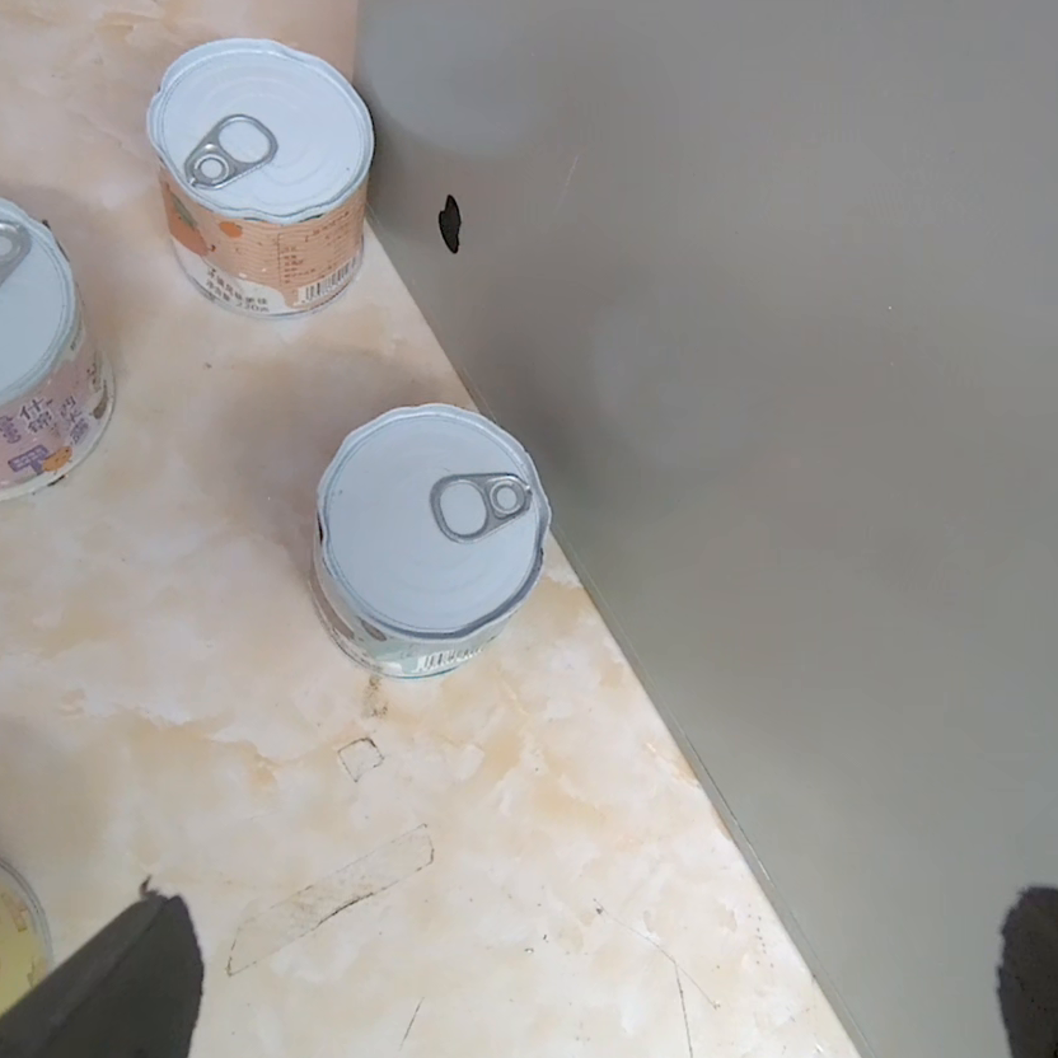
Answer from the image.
For the peach can seen at [260, 125], the width is 6.8 centimetres.
